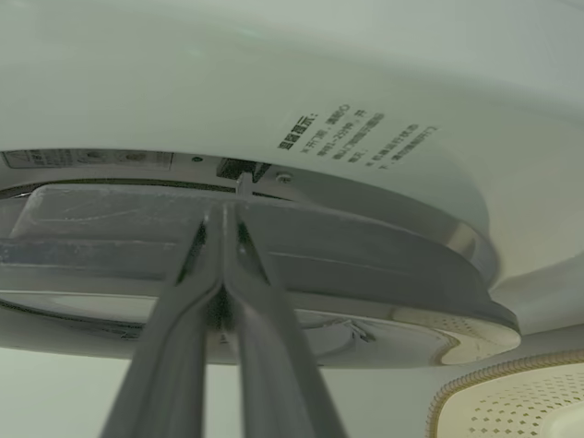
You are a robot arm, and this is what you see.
For the surface at (509,139) and the surface at (310,38), whose distance to the camera is larger?
The surface at (509,139).
If you stretched a string from the surface at (579,86) straight to the surface at (354,29), how long would it be?
6.3 centimetres.
Would the surface at (575,92) be more than 5 centimetres from the camera in this shot? True or false?
True.
Give me the difference in range between the surface at (579,86) and the surface at (354,29), the first being farther.
2.1 centimetres.
If I drew a straight line from the surface at (498,5) to the surface at (575,92), how long would it be?
3.0 centimetres.
How far does the camera sit from the surface at (498,5)?
12.7 centimetres.
Not the pixel distance, the real one: how far is the surface at (509,139) from the surface at (310,38)?
6.7 centimetres.
